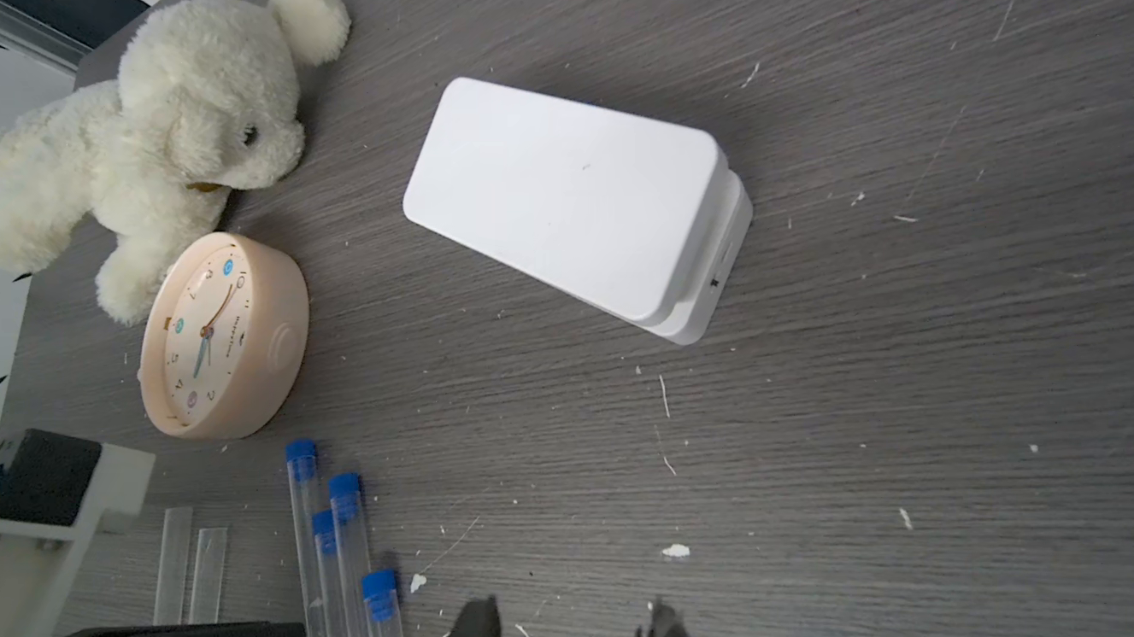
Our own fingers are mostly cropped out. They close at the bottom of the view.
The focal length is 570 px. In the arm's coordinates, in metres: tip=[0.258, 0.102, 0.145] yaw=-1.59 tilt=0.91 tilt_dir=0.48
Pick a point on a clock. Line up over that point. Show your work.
Clock: at (226, 335)
Spot straight below the gripper: (789, 556)
Gap right in the picture ≈ -0.318 m
Gap up in the picture ≈ 0.106 m
Picture right, in the arm's axes = (cos(yaw), sin(yaw)) = (cos(-1.59), sin(-1.59)) = (-0.019, -1.000)
Picture up, in the arm's axes = (-sin(yaw), cos(yaw)) = (1.000, -0.019)
Move = gap right * picture right + gap up * picture up = -0.318 * (-0.019, -1.000) + 0.106 * (1.000, -0.019) = (0.112, 0.316) m
Target = tip + move = (0.258, 0.102) + (0.112, 0.316) = (0.370, 0.418) m
Distance to move = sqrt(0.112^2 + 0.316^2) = 0.335 m
Already lined up (within 0.02 m)? 0.335 >= 0.02, so no
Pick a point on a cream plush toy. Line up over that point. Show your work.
Cream plush toy: at (140, 150)
Spot straight below the gripper: (789, 556)
Gap right in the picture ≈ -0.309 m
Gap up in the picture ≈ 0.190 m
Picture right, in the arm's axes = (cos(yaw), sin(yaw)) = (cos(-1.59), sin(-1.59)) = (-0.019, -1.000)
Picture up, in the arm's axes = (-sin(yaw), cos(yaw)) = (1.000, -0.019)
Move = gap right * picture right + gap up * picture up = -0.309 * (-0.019, -1.000) + 0.190 * (1.000, -0.019) = (0.196, 0.305) m
Target = tip + move = (0.258, 0.102) + (0.196, 0.305) = (0.454, 0.407) m
Distance to move = sqrt(0.196^2 + 0.305^2) = 0.363 m
Already lined up (within 0.02 m)? 0.363 >= 0.02, so no
